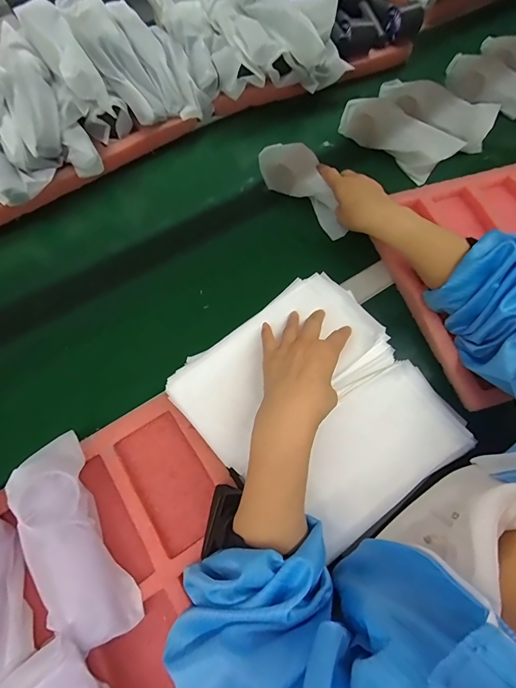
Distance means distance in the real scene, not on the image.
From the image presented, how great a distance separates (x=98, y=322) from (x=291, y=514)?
16.35 inches

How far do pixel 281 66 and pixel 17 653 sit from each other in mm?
841

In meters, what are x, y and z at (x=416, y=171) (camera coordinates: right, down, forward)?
(0.266, -0.290, 0.589)

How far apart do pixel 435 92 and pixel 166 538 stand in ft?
2.531

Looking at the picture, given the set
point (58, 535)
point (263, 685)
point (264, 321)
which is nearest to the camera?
point (263, 685)

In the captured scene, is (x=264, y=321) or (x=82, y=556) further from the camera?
(x=264, y=321)

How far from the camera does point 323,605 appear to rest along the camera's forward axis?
278mm

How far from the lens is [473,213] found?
53.0cm

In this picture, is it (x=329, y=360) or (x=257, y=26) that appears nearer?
(x=329, y=360)

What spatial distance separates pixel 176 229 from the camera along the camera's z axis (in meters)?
0.555

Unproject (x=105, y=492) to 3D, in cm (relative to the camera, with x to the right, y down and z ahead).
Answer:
(-16.6, 16.2, 38.4)

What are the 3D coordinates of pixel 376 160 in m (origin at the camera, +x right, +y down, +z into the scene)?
(0.209, -0.323, 0.618)

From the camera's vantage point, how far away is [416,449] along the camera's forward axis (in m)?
0.397

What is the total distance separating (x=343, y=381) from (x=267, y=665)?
0.269 metres

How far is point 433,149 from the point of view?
0.556 meters

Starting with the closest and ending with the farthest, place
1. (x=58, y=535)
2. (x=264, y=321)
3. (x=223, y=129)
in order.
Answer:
(x=58, y=535) → (x=264, y=321) → (x=223, y=129)

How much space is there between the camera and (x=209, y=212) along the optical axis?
22.14 inches

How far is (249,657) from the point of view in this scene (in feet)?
0.766

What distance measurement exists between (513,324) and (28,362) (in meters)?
0.612

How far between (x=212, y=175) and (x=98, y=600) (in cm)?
72.7

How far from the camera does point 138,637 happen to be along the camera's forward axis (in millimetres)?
335

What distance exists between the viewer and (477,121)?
0.580 meters

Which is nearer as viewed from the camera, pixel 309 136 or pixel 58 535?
pixel 58 535
